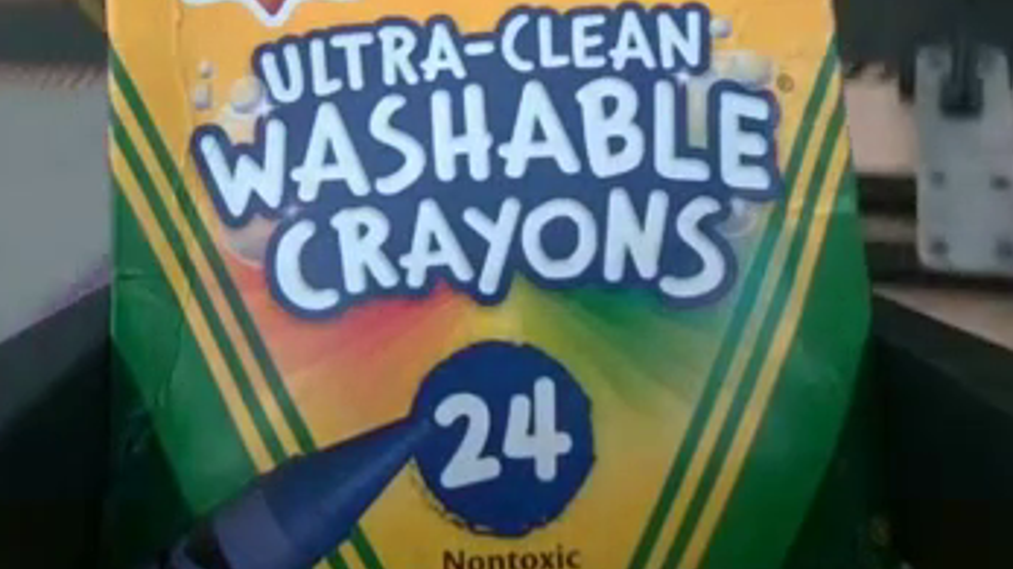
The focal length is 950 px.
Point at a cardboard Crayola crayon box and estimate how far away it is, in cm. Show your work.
Location: (488, 328)
Edges: (114, 122), (838, 99)
Size in pixels = sqrt((838 - 114)**2 + (122 - 99)**2) = 724 px
True size ~ 6.8 cm
Distance from the camera = focal length * true size / size in pixels = 950 * 6.8 / 724 = 8.9 cm
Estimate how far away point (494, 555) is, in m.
0.080
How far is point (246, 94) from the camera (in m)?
0.090
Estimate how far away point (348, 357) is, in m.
0.084
